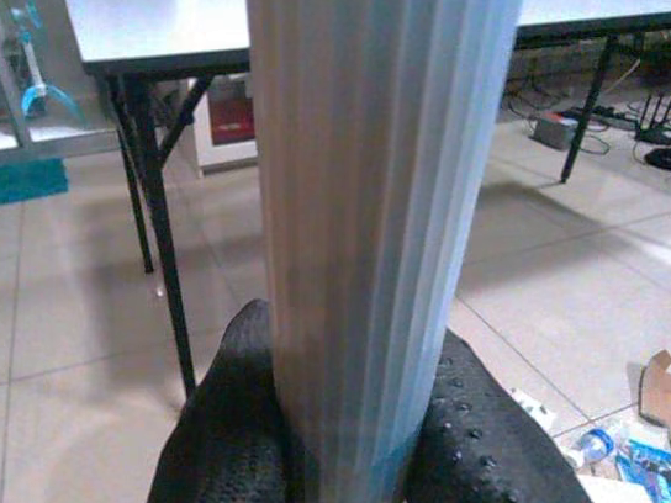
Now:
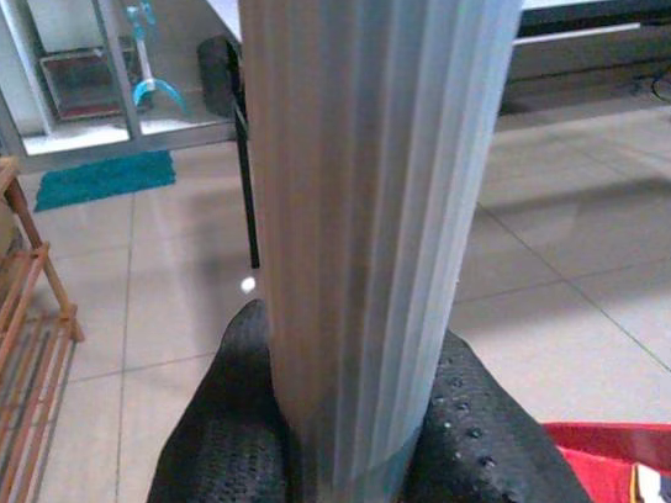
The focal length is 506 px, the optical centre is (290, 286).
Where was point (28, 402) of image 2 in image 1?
out of view
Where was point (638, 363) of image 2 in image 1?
[492, 344]
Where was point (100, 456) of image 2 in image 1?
out of view
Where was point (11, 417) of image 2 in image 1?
out of view
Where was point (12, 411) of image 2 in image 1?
out of view
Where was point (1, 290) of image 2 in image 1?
out of view
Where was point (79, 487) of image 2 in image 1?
out of view
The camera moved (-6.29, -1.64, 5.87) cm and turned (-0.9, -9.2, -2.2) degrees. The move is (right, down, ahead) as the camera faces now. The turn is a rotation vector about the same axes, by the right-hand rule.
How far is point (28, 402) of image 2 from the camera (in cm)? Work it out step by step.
Same point in image 1: out of view, so can't triangulate
Depth ≈ 99.3 cm
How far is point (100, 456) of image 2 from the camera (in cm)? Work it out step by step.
Same point in image 1: out of view, so can't triangulate
Depth ≈ 91.5 cm
